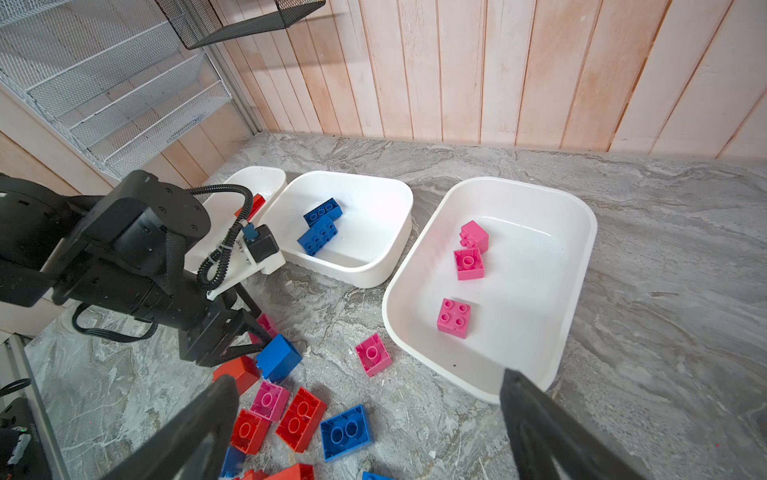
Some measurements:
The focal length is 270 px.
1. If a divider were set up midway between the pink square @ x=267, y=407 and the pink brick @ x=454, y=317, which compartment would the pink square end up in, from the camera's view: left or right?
left
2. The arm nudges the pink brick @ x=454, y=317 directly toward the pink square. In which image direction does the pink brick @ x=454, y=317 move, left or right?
left
